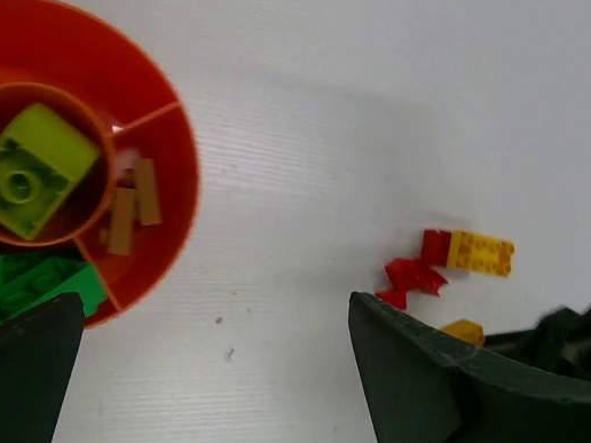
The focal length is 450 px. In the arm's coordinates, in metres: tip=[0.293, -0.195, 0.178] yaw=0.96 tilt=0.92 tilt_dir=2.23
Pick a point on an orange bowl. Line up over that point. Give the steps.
Orange bowl: at (32, 36)
Where the gripper would land: (165, 284)
Gap right in the picture ≈ -0.058 m
Gap up in the picture ≈ 0.118 m
Picture right, in the arm's axes = (cos(yaw), sin(yaw)) = (cos(0.96), sin(0.96)) = (0.574, 0.819)
Picture up, in the arm's axes = (-sin(yaw), cos(yaw)) = (-0.819, 0.574)
Move = gap right × picture right + gap up × picture up = -0.058 × (0.574, 0.819) + 0.118 × (-0.819, 0.574) = (-0.130, 0.020) m
Goal = tip + move = (0.293, -0.195) + (-0.130, 0.020) = (0.163, -0.175) m
Length of the move = √((-0.130)² + 0.020²) = 0.132 m
Lined up already (within 0.02 m)? 0.132 ≥ 0.02, so no
